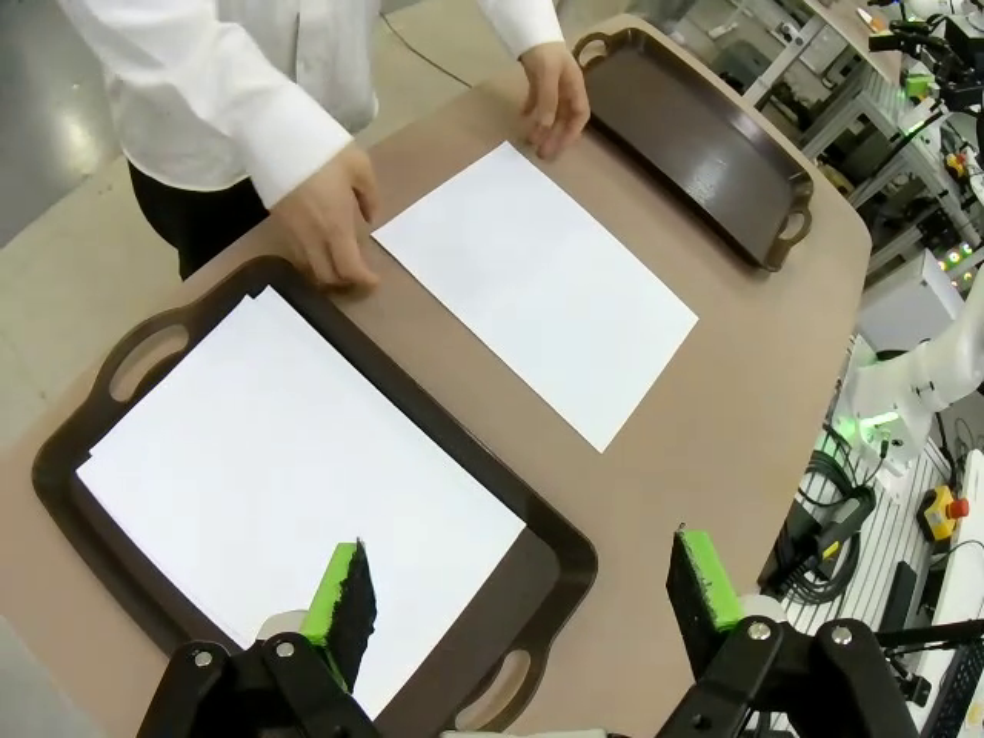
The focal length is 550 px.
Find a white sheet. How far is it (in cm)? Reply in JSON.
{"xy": [503, 246], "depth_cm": 54.1}
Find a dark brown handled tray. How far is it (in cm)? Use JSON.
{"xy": [664, 114], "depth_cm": 70.8}
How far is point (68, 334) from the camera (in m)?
1.146
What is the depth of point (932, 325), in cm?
167.1
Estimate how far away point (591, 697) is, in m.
0.427
